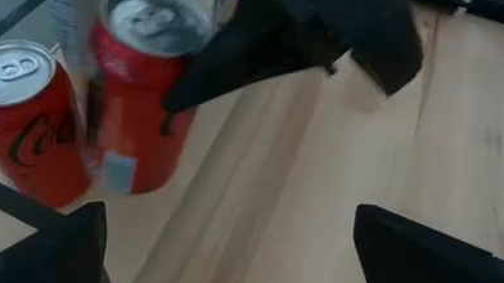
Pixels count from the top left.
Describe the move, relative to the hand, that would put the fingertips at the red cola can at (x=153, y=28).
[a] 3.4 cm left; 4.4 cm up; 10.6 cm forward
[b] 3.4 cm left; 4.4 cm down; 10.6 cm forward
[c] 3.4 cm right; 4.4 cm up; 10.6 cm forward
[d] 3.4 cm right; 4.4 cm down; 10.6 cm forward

[a]

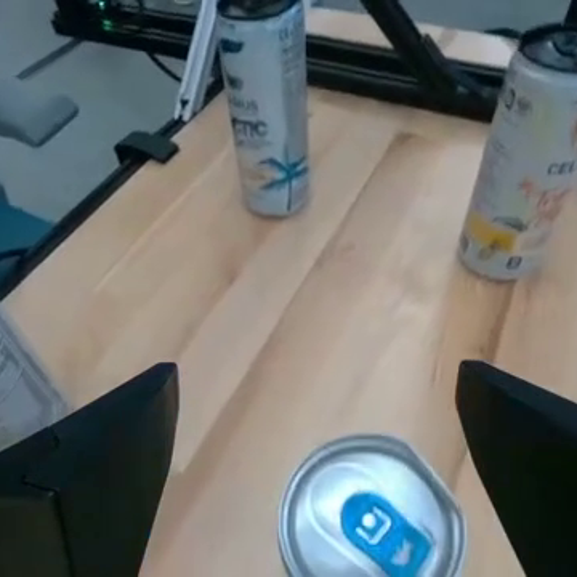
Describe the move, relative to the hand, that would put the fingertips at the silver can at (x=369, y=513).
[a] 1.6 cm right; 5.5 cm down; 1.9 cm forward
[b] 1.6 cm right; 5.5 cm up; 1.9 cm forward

[a]

